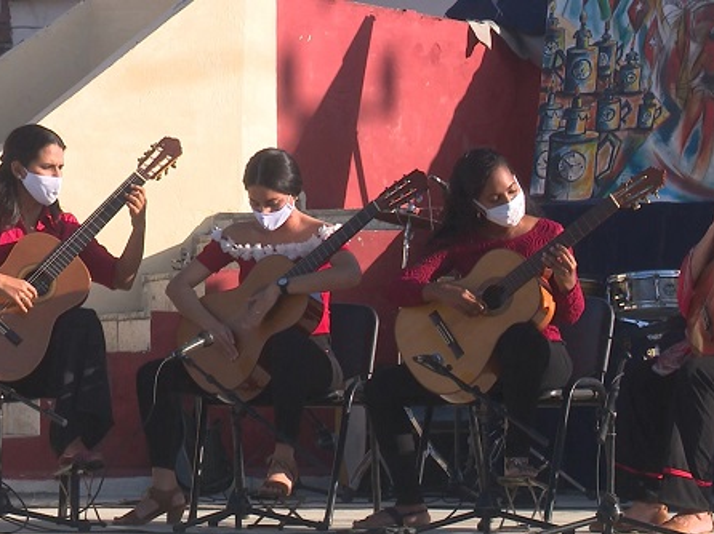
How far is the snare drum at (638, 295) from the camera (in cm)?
1404.7
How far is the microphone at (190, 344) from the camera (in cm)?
1239.9
